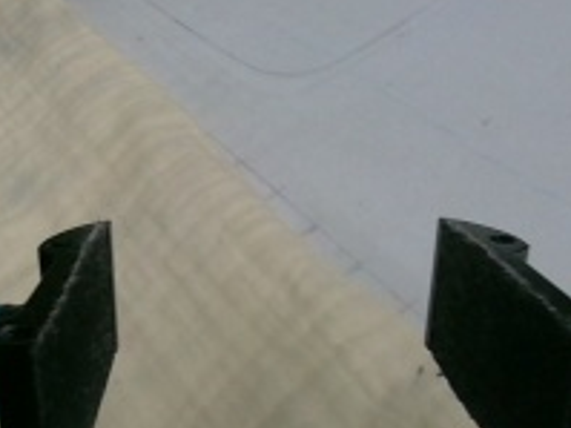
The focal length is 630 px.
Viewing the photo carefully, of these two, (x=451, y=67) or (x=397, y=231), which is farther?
(x=451, y=67)

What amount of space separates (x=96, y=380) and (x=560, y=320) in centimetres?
6.2

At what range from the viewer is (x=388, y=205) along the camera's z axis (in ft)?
0.66

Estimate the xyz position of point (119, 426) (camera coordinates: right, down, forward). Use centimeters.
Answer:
(-4.5, 5.7, 16.0)

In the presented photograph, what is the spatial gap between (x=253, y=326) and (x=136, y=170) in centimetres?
7.7

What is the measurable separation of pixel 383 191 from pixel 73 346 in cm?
14.1

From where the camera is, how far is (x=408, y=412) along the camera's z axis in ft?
0.52

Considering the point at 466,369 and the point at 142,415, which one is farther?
the point at 142,415

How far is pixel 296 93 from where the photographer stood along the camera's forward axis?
0.784 feet

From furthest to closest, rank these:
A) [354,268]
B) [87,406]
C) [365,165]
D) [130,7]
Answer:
1. [130,7]
2. [365,165]
3. [354,268]
4. [87,406]

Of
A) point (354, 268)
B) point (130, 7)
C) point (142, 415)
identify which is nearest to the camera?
point (142, 415)

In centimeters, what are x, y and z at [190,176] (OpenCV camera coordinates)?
(-3.3, -1.3, 21.6)

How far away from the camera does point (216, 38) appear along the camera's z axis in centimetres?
26.6

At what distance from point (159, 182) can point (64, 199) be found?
0.113ft

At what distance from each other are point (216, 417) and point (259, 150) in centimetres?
9.8

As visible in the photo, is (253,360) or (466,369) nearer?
(466,369)

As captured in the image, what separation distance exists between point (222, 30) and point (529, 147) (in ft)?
0.43

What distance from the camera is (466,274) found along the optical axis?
9.6 cm

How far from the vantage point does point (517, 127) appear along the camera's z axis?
218 mm

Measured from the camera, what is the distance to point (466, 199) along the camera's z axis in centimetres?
20.1

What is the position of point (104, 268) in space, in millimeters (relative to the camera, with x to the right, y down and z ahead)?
(-31, 9, 104)

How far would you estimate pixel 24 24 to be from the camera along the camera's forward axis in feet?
0.94

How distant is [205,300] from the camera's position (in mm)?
184
